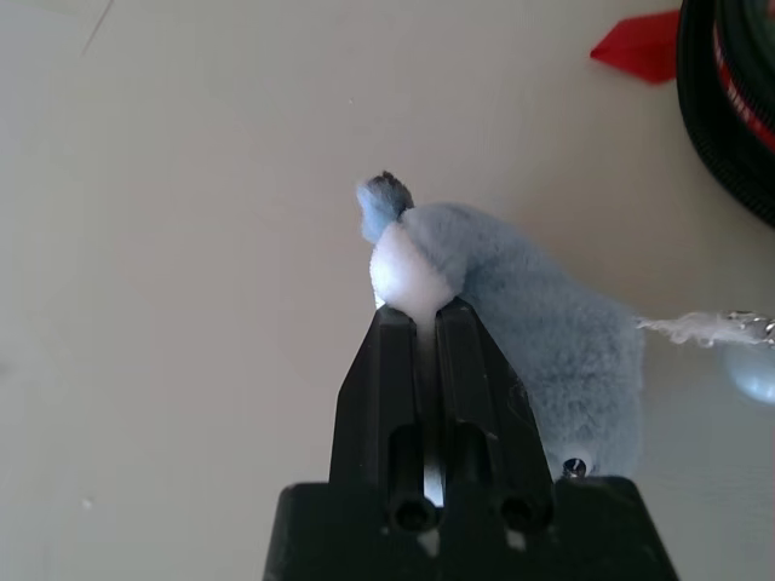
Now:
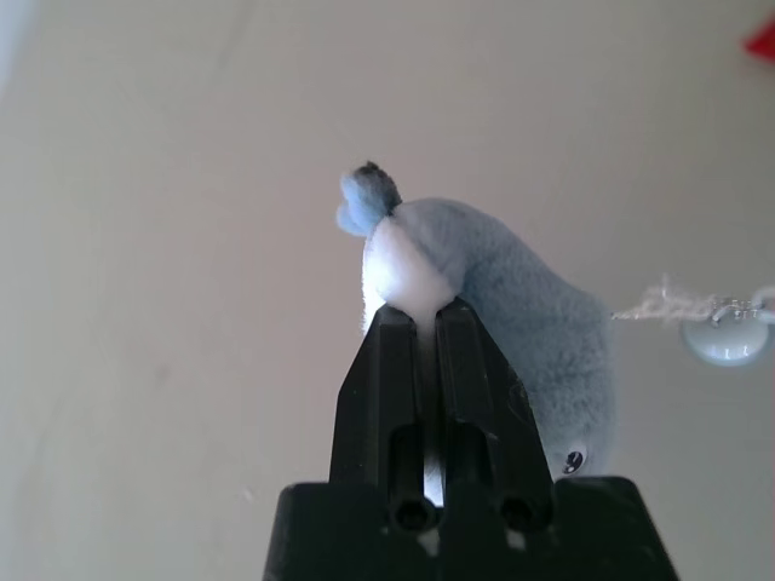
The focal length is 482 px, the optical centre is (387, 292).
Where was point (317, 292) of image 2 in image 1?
[187, 267]
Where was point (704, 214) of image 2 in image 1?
[564, 190]
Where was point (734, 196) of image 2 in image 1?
[591, 173]
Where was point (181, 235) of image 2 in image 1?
[47, 205]
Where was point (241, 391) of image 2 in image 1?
[98, 376]
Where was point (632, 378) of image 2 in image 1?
hidden
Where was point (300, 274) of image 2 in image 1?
[171, 248]
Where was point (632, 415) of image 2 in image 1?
hidden
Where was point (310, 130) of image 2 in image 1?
[194, 97]
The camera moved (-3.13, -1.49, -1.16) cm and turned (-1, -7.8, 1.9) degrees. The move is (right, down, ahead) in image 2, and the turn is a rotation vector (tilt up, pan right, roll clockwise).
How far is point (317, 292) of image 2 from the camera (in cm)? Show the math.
In image 1: (187, 267)
Lens distortion: small
Corrected for the turn = (187, 267) rotated by (1, 7.8, -1.9) degrees = (259, 265)
Parallax in x = 259 - 317 = -58 px
Pixels from centre = 259 - 387 = -128 px
Depth = (focal length × move right - pixels from centre × move ahead) / parallax = (482 × (-3.13) - (-128) × (-1.16)) / (-58) = (-1508.66 - 148.48) / (-58) = -1657.14 / (-58) = 28.6 cm
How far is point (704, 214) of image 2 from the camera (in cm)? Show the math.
In image 1: (564, 190)
Lens distortion: small
Corrected for the turn = (564, 190) rotated by (1, 7.8, -1.9) degrees = (640, 167)
Parallax in x = 640 - 704 = -64 px
Pixels from centre = 640 - 387 = 253 px
Depth = (focal length × move right - pixels from centre × move ahead) / parallax = (482 × (-3.13) - 253 × (-1.16)) / (-64) = (-1508.66 - (-293.48)) / (-64) = -1215.18 / (-64) = 19.0 cm
